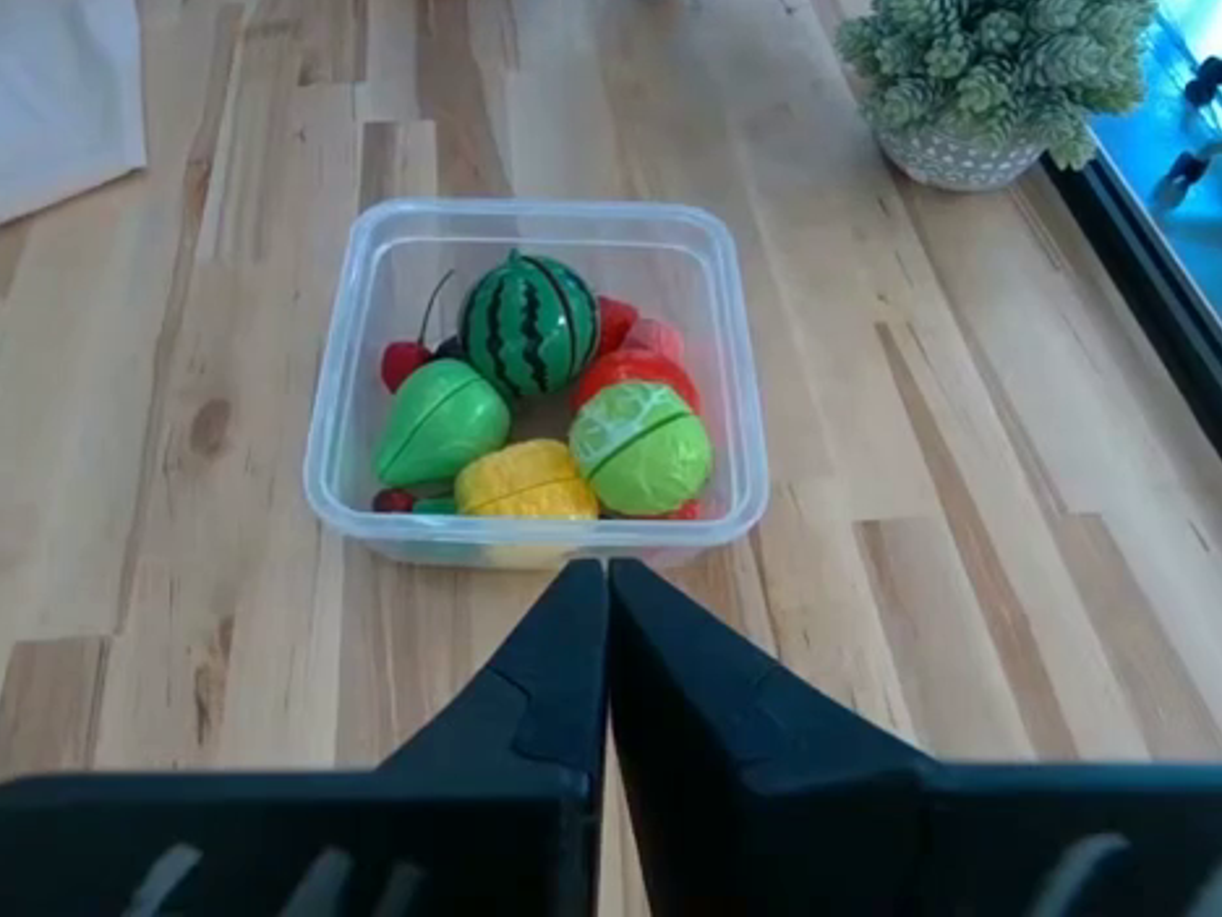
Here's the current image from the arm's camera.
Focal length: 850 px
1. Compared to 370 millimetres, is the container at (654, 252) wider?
No.
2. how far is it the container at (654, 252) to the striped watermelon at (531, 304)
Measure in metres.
0.066 metres.
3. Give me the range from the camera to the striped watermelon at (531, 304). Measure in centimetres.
37.0 centimetres.
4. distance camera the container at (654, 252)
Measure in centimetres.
39.1 centimetres.
